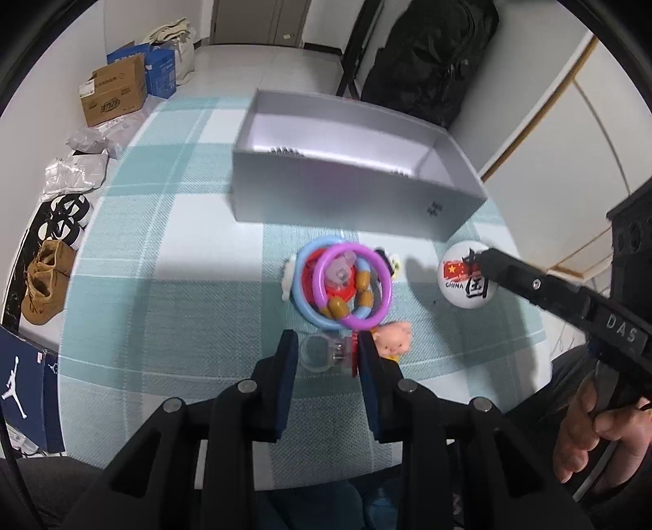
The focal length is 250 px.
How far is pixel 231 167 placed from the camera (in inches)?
7.47

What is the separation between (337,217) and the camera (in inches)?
6.80

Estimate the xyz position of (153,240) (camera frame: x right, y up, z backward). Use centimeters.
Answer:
(-12.0, 2.6, -14.4)

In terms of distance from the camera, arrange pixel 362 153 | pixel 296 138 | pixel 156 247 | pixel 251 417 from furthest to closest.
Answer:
pixel 362 153, pixel 296 138, pixel 156 247, pixel 251 417

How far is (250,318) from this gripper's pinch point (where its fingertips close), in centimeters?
4.6

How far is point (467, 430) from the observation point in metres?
0.059

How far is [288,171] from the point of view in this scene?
0.131 m

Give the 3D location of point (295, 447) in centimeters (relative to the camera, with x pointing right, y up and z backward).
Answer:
(-1.6, -9.2, -11.4)

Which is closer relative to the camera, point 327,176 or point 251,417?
point 251,417

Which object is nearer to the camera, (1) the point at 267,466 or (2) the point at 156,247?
(1) the point at 267,466

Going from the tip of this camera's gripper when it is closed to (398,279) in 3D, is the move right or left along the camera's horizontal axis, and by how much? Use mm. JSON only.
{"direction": "right", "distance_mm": 53}

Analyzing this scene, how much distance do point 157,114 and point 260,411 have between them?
0.327 m

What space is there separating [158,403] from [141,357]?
2.9 centimetres

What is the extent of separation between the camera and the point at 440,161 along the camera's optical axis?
0.684 feet

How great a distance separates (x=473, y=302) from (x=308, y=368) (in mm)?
107

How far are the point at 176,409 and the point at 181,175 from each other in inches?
7.27

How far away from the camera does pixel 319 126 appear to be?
0.195m

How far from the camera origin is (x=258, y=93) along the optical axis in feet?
0.516

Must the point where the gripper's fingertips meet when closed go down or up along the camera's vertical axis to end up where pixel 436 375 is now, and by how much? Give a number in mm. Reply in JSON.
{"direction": "down", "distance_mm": 33}

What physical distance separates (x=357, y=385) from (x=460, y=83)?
53.0 cm

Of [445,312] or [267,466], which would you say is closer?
[267,466]

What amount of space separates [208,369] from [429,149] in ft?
0.882

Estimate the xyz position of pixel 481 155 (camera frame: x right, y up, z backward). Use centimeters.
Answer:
(29.6, 23.1, -36.6)

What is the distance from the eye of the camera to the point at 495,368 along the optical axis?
0.165m

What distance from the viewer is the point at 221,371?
0.123 meters

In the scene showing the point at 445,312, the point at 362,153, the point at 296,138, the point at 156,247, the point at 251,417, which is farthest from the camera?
the point at 362,153

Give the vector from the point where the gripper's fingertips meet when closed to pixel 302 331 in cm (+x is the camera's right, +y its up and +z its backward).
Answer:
(-1.3, 0.3, -1.5)
